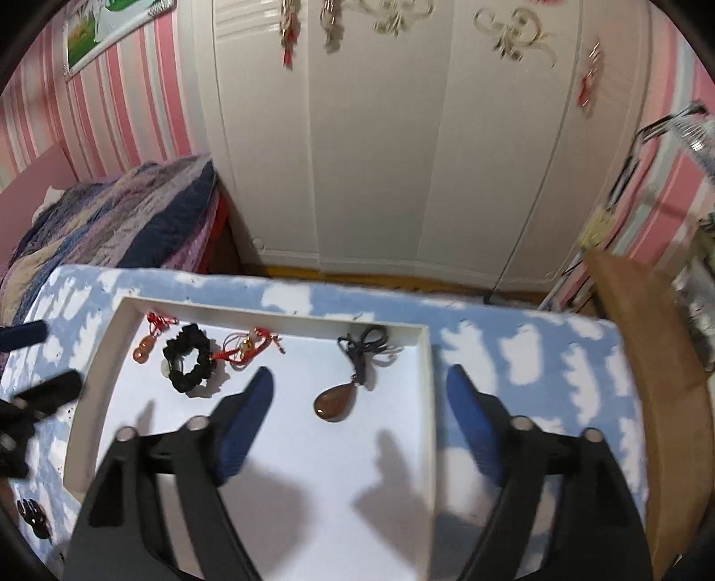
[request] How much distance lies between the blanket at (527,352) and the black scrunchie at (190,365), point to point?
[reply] Straight-line distance, the blanket at (527,352) to the black scrunchie at (190,365): 33.0 centimeters.
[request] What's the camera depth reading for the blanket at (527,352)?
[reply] In camera coordinates, the blanket at (527,352) has a depth of 23.7 centimeters.
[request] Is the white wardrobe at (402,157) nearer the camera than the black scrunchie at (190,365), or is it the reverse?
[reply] Between the white wardrobe at (402,157) and the black scrunchie at (190,365), the one that comes first in depth is the black scrunchie.
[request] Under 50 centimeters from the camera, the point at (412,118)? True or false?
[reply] false
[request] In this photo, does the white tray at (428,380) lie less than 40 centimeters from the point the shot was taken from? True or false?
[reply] true
